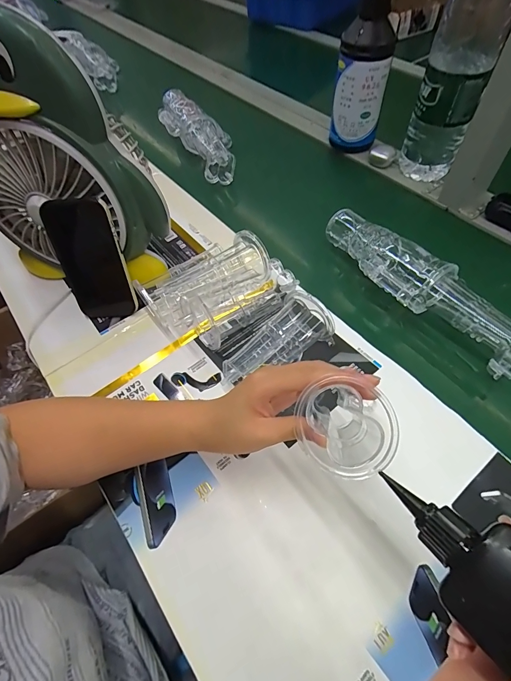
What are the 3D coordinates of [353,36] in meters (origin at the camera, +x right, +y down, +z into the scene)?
(0.153, -0.471, 0.538)

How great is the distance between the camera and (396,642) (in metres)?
0.279

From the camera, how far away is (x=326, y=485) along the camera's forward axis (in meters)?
0.349

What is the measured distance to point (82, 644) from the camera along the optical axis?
0.853 ft

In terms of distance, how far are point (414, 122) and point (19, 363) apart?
858 millimetres

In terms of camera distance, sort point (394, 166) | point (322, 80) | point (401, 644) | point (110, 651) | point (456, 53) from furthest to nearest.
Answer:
point (322, 80) → point (394, 166) → point (456, 53) → point (110, 651) → point (401, 644)

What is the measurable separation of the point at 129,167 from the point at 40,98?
4.14 inches

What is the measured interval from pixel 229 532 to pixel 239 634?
0.076m

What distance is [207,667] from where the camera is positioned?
0.919 ft

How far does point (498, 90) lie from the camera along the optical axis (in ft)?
1.392

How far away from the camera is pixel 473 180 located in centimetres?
51.6

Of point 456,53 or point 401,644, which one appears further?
point 456,53

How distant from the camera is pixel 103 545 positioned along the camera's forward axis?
1.455 ft

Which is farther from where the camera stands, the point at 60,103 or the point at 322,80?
the point at 322,80

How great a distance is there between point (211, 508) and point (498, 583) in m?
0.242

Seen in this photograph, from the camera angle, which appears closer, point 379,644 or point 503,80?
point 379,644

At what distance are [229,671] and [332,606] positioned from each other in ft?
0.317

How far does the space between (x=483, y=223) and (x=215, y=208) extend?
0.461m

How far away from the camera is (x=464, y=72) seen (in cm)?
48.6

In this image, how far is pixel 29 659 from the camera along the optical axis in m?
0.223

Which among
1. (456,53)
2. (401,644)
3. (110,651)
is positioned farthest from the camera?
(456,53)

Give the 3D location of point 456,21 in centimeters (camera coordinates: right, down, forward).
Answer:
(26.3, -41.7, 45.4)

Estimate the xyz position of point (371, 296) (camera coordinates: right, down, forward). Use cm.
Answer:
(16.6, -6.3, 49.8)
